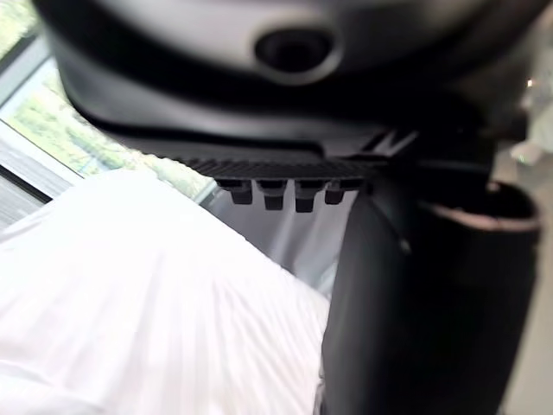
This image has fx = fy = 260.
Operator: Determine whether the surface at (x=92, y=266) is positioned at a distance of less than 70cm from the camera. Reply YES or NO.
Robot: YES
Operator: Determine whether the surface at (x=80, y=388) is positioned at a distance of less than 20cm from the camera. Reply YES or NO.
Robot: NO
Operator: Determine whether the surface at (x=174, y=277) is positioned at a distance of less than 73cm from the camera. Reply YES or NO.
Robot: YES
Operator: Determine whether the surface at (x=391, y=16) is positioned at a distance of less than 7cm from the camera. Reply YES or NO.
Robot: YES
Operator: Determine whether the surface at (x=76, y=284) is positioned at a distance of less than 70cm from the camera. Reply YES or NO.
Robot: YES
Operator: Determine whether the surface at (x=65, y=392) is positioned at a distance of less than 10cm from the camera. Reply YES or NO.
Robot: NO
